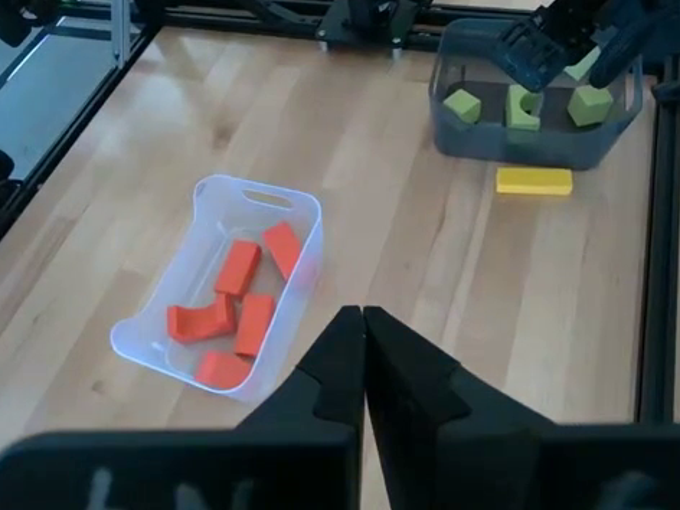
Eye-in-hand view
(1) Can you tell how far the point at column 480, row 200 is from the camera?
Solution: 507 mm
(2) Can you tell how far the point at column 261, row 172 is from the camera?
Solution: 567 mm
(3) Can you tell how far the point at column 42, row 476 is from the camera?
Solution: 34 mm
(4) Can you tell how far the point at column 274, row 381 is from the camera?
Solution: 434 mm
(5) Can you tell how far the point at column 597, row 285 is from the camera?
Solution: 444 mm
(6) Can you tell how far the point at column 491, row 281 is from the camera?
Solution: 460 mm
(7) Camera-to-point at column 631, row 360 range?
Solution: 408 mm
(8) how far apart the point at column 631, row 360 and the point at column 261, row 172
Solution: 428 mm
